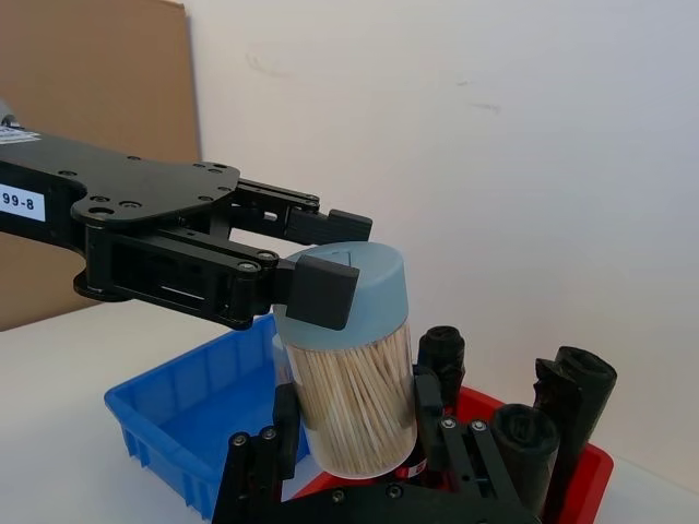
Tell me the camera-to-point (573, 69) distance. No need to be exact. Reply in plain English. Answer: 40 centimeters from the camera.
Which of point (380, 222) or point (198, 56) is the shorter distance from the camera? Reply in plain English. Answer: Point (380, 222), by the look of it.
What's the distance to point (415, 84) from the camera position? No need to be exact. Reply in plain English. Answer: It's roughly 51 centimeters from the lens.
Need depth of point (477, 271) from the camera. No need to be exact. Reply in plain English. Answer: 52 centimeters or so.
